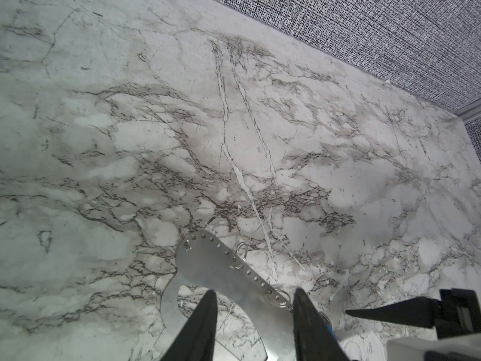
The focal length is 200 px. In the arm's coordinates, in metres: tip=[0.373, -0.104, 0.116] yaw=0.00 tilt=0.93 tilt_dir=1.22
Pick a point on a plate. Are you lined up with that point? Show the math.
Plate: pixel (206, 268)
Spot straight below the gripper: (202, 288)
Gap right in the image ≈ 0.002 m
Gap up in the image ≈ 0.016 m
Image right, in the arm's axes = (cos(yaw), sin(yaw)) = (cos(0.00), sin(0.00)) = (1.000, 0.000)
Image up, in the arm's axes = (-sin(yaw), cos(yaw)) = (0.000, 1.000)
Move = gap right × image right + gap up × image up = 0.002 × (1.000, 0.000) + 0.016 × (0.000, 1.000) = (0.002, 0.016) m
New position = tip + move = (0.373, -0.104) + (0.002, 0.016) = (0.375, -0.088) m
Length of the move = √(0.002² + 0.016²) = 0.016 m
Lined up (within 0.02 m)? 0.016 < 0.02, so yes
